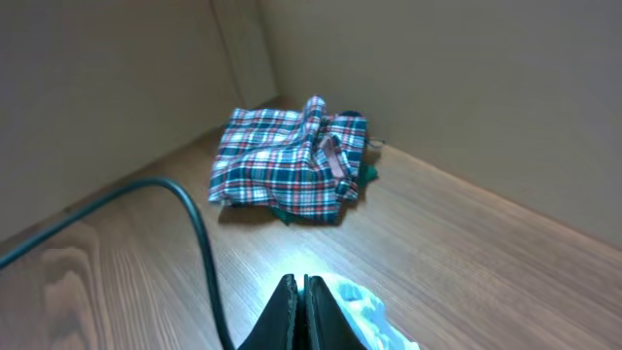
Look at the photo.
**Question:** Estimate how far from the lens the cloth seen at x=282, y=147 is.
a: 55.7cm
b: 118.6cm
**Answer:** a

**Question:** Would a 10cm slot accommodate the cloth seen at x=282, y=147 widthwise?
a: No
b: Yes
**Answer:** a

